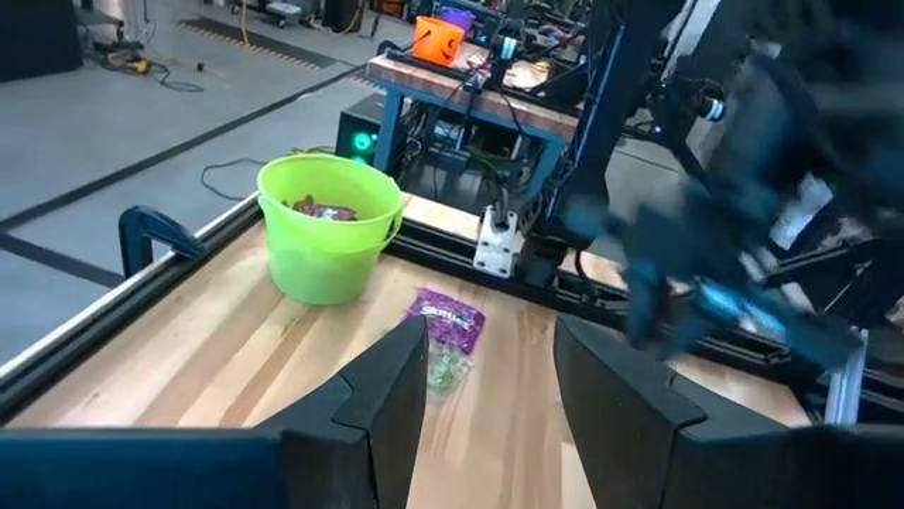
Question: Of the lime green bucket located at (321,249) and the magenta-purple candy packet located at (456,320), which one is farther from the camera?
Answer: The magenta-purple candy packet, it's more distant.

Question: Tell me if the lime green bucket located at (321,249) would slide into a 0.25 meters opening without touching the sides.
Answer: yes

